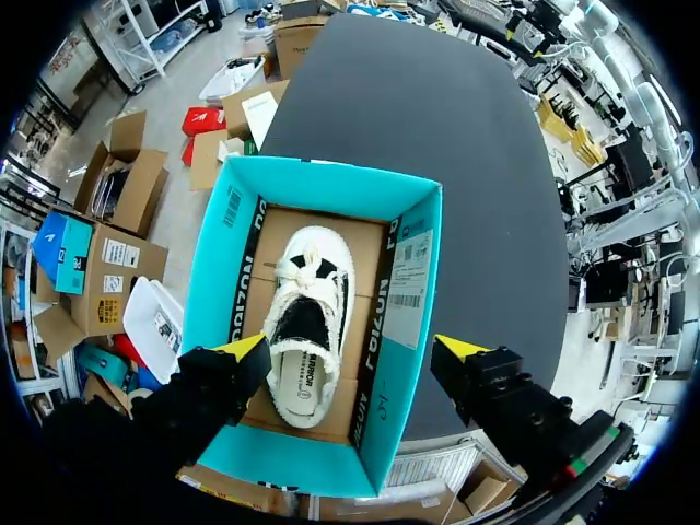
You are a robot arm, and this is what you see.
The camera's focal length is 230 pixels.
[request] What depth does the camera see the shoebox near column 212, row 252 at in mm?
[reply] It's about 200mm away.
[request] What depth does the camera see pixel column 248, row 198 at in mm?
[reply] It's about 252mm away.
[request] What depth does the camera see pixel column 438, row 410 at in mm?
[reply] It's about 305mm away.
